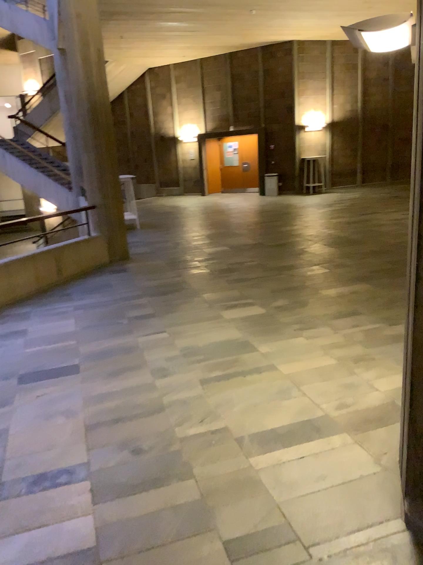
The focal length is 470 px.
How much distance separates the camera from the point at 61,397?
326cm

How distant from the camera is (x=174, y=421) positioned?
287cm

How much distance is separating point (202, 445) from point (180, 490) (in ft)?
1.19

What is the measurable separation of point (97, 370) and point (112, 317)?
1.22 metres

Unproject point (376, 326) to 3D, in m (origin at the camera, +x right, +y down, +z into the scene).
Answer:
(1.46, 0.44, 4.12)

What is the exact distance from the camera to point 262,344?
3.93 metres

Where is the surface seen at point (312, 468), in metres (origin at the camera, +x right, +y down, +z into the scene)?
(0.52, 0.97, 2.37)

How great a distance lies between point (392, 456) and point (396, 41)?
2.38 metres

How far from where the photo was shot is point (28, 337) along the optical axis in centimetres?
443

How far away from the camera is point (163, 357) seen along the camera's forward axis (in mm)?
3787

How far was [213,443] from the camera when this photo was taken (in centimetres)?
263

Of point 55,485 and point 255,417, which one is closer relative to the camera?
point 55,485

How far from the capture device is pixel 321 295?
4.97 meters

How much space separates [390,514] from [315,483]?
1.16 ft

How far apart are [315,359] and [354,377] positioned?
0.39 metres

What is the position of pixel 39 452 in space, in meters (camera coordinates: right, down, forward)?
(-0.97, 1.00, 2.65)

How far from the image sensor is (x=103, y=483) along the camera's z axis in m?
2.36

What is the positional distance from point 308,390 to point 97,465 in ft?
4.69

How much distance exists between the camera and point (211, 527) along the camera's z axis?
204 centimetres
